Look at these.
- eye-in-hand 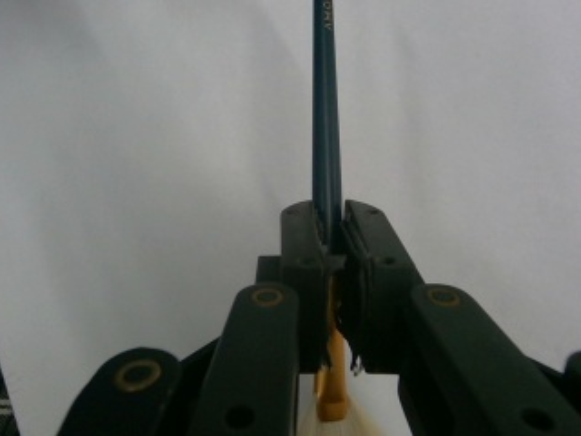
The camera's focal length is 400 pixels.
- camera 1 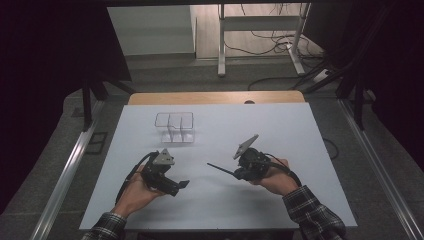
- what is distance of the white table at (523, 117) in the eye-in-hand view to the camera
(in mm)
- About 166 mm
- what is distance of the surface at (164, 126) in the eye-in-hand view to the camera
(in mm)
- About 178 mm
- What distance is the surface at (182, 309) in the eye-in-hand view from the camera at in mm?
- About 162 mm
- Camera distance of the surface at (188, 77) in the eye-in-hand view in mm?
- About 182 mm
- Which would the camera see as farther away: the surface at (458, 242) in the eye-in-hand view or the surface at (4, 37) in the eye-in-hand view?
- The surface at (4, 37) in the eye-in-hand view
